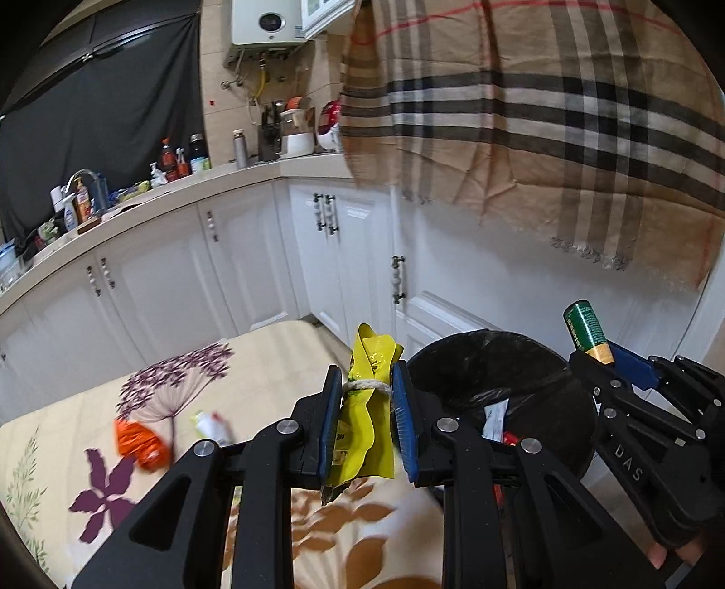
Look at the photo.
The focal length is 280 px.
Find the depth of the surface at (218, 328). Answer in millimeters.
1018

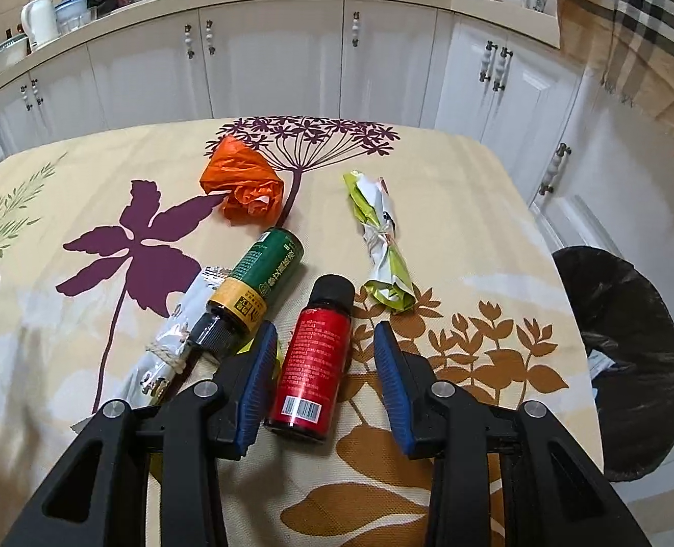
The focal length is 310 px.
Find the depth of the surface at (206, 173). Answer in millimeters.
169

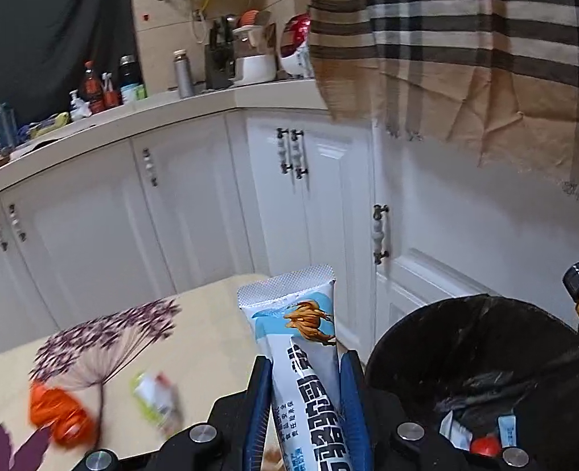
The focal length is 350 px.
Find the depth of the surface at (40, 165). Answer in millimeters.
766

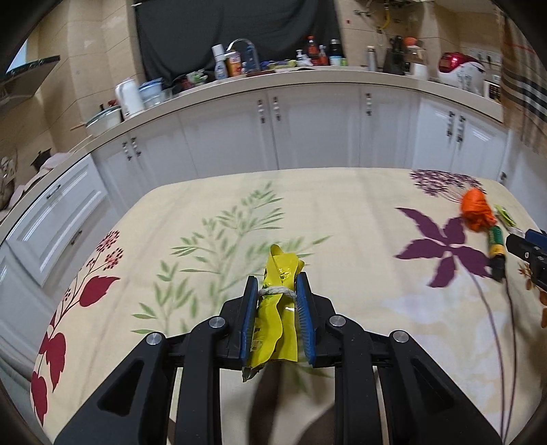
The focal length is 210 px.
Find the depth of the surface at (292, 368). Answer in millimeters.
119

